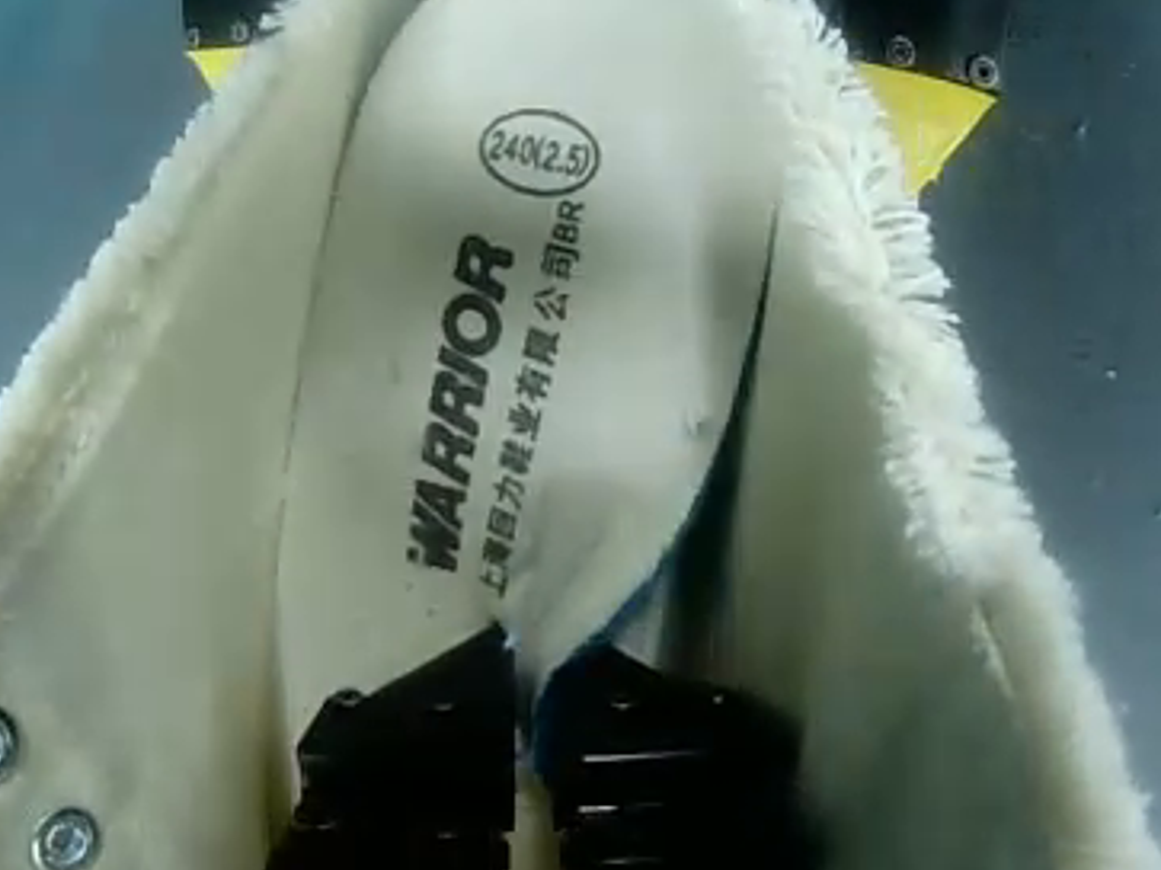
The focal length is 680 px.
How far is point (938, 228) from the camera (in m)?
0.095
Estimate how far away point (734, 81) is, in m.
0.078
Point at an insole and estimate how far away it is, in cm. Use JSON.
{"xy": [548, 244], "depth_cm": 8.8}
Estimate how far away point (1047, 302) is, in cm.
9.0
